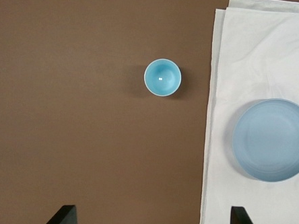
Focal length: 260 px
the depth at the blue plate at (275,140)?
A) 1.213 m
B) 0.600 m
B
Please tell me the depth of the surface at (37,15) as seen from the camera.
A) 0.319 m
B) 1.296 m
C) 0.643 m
C
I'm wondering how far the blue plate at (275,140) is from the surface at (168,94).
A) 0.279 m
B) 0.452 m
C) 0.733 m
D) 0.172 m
A
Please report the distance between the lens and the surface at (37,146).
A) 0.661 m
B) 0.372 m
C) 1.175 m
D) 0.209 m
A
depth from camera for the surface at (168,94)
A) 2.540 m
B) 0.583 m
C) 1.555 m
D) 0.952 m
B
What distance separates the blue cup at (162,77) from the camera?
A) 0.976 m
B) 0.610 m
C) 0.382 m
B
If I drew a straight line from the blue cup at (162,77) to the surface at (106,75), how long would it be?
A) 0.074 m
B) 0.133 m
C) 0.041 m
B
